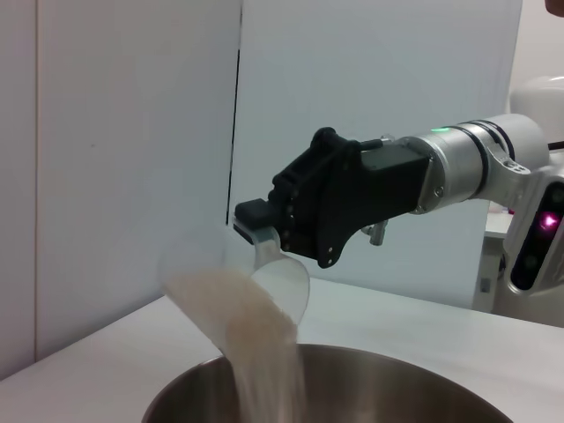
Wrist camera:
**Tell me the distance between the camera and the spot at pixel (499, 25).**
That's 73.7 cm.

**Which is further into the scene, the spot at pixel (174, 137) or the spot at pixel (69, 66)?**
The spot at pixel (174, 137) lies farther out.

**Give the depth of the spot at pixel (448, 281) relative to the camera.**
81.6 cm.

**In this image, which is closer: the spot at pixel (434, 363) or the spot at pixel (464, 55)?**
the spot at pixel (434, 363)

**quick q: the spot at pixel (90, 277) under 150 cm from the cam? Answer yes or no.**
Yes.

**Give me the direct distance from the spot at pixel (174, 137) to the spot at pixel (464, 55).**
approx 41.8 cm

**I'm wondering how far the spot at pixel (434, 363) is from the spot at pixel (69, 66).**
About 49.8 cm, straight-line.

